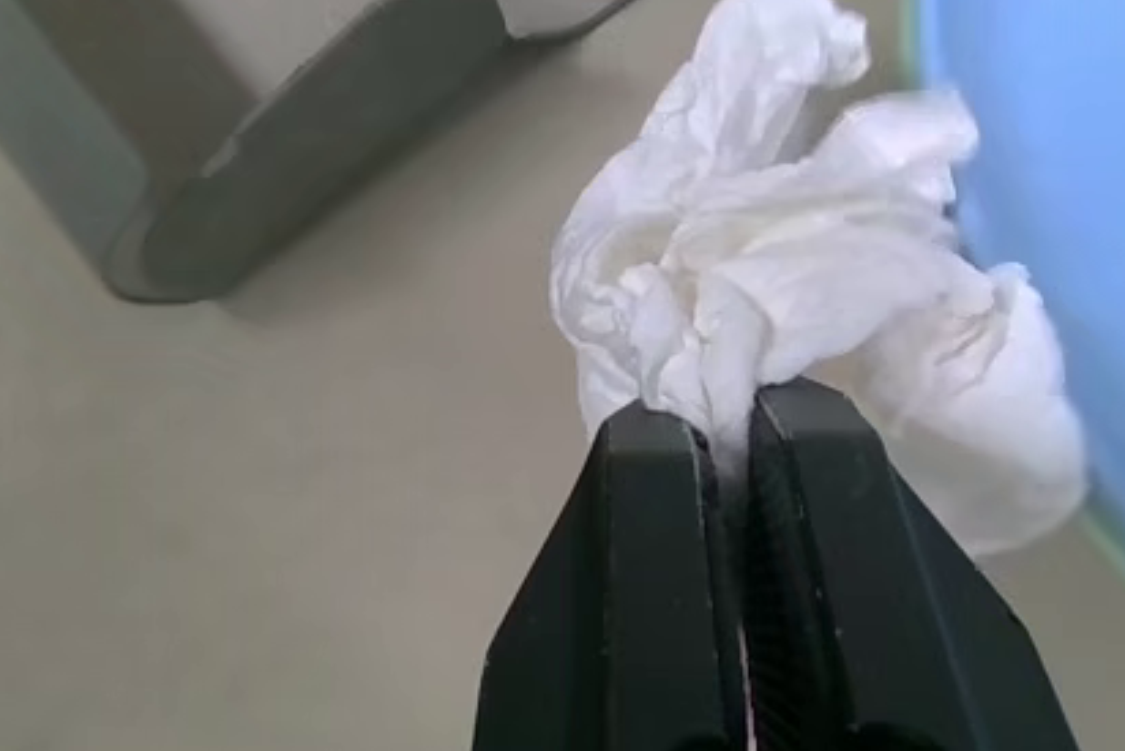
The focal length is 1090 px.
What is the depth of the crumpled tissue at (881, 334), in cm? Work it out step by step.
Actual size ≈ 5.5 cm
Edge pixels: (622, 149), (1087, 480)
Size in pixels = √((1087 − 622)² + (480 − 149)²) = 571 px
Distance = focal length × actual size ÷ size in pixels = 1090 × 5.5 ÷ 571 = 10.5 cm
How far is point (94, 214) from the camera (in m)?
0.146
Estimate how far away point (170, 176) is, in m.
0.146
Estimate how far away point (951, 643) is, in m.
0.064
